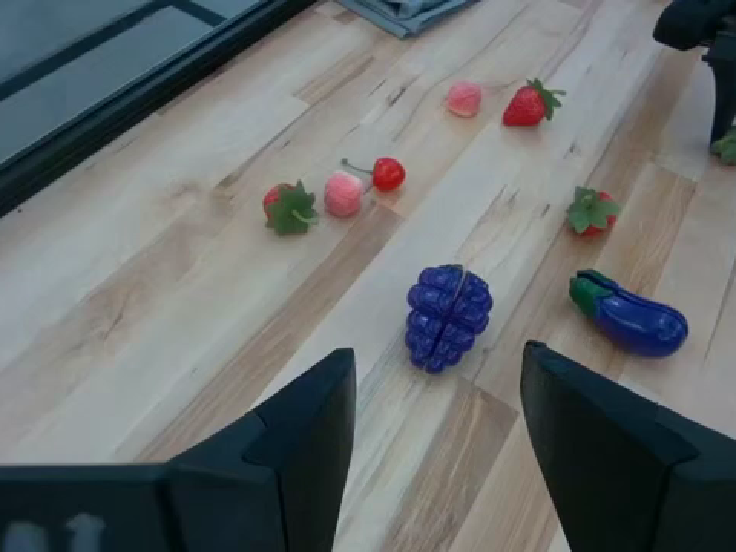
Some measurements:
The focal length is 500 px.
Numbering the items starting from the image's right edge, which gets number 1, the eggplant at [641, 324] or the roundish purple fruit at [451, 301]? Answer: the eggplant
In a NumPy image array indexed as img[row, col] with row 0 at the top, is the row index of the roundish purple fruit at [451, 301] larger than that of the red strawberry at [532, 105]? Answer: yes
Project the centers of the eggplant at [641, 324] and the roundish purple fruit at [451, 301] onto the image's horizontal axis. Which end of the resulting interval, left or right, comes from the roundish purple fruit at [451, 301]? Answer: left
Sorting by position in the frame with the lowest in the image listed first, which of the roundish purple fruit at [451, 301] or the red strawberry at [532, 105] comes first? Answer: the roundish purple fruit
